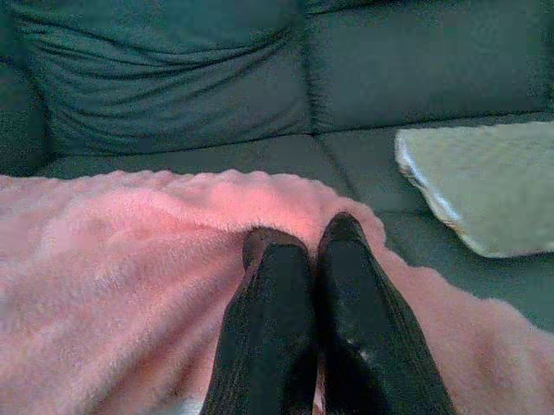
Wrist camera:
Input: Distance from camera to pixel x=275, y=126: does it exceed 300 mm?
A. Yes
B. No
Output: A
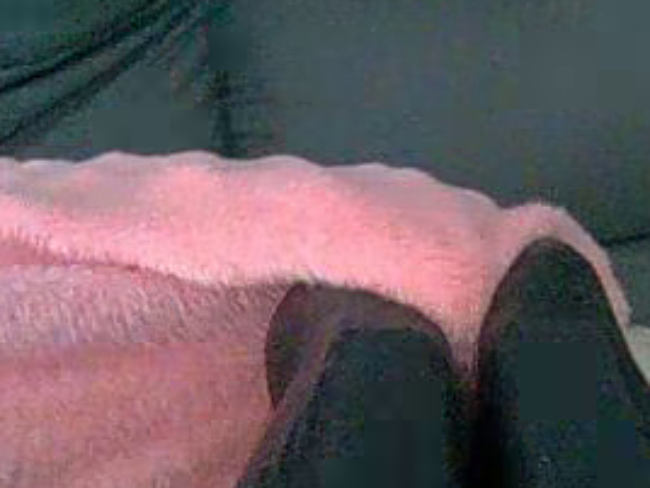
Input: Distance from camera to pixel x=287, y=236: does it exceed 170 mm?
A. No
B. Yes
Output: A
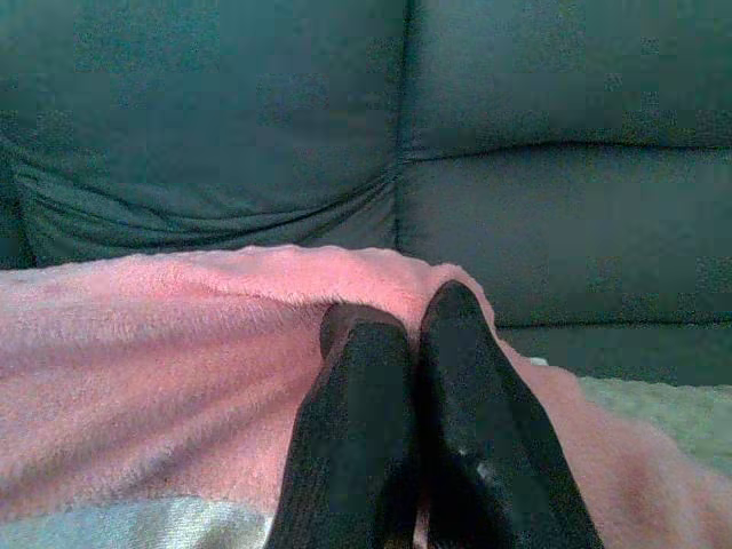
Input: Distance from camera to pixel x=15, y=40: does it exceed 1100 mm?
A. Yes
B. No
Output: B
